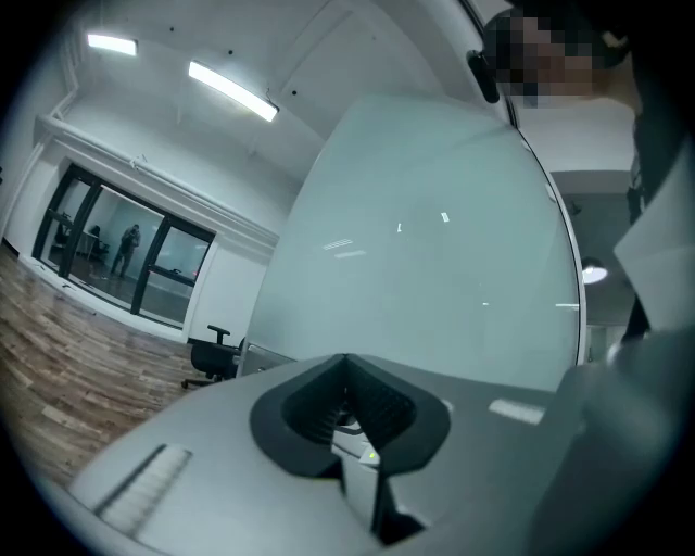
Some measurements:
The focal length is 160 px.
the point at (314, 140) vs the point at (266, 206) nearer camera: The point at (314, 140)
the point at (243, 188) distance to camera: 7.3ft
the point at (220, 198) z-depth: 6.6ft
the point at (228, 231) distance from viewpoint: 7.4ft
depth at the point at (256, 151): 7.3ft
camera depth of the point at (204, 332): 6.5ft
